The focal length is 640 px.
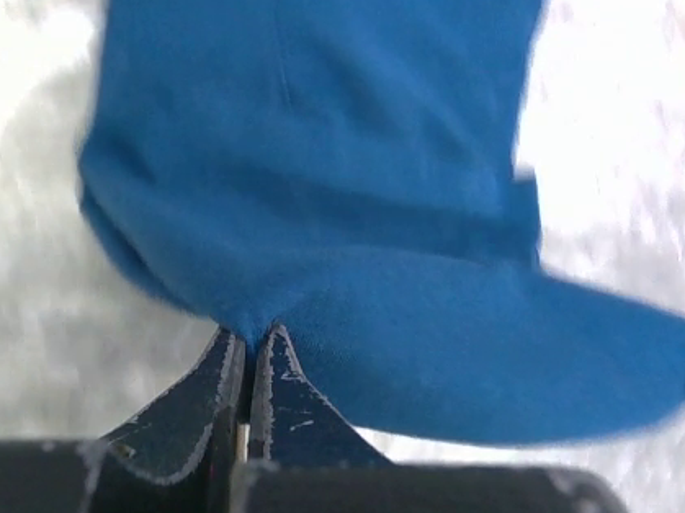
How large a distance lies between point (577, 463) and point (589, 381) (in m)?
0.263

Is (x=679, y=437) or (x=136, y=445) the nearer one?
(x=136, y=445)

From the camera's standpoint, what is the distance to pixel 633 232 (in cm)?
45.8

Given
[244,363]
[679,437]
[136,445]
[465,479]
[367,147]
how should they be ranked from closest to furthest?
[465,479]
[136,445]
[244,363]
[367,147]
[679,437]

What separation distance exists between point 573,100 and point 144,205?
282 millimetres

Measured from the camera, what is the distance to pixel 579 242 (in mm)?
422

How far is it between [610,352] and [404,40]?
6.48 inches

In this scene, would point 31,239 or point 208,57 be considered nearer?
point 31,239

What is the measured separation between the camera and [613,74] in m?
0.420

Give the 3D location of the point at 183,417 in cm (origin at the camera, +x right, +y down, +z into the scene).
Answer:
(-2.2, 2.2, 8.8)

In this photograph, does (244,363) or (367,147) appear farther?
(367,147)

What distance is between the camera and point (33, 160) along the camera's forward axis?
220 millimetres

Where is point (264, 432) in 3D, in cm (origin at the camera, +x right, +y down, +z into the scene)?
(-1.0, 2.3, 8.4)

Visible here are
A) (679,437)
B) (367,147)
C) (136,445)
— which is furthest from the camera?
(679,437)

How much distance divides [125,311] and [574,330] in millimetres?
167

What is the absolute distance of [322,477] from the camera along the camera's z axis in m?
0.033

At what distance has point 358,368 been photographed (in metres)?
0.166

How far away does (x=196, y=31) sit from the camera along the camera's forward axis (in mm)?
242

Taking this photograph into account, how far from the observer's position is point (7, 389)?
0.737ft

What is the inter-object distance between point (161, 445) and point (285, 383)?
30mm

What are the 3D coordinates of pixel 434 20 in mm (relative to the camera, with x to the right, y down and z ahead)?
(44, -114, 313)

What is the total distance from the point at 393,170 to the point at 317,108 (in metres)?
0.049

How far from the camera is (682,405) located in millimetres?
256
